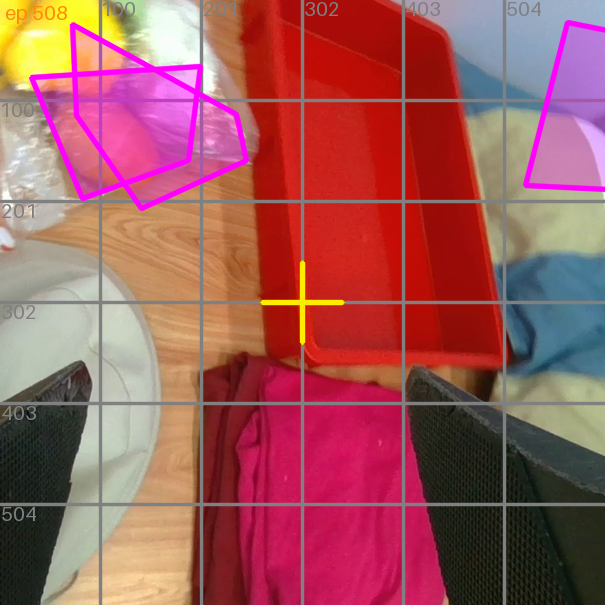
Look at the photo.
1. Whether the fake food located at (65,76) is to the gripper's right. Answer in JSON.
{"value": false}
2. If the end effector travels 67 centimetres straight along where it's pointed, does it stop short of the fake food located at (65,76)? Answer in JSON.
{"value": false}
